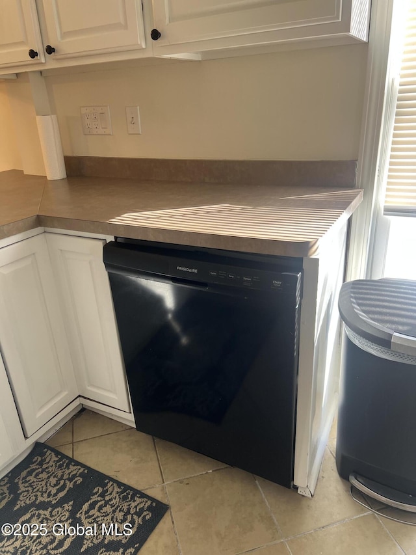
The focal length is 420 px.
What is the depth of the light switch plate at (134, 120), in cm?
187.0
